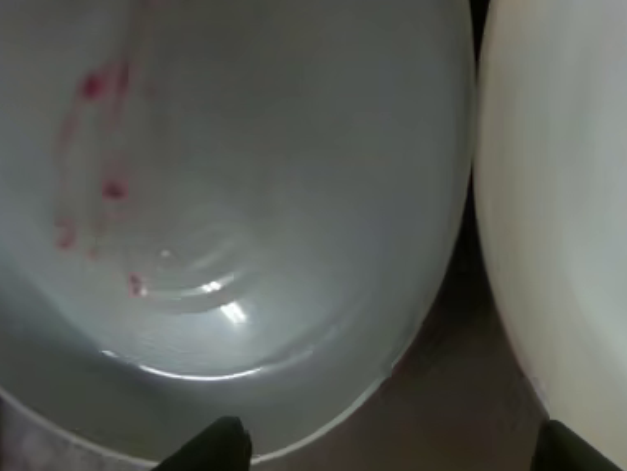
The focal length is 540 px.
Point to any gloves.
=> I don't see any gloves in this image.
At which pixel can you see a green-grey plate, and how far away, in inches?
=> (195, 170), 5.8 inches
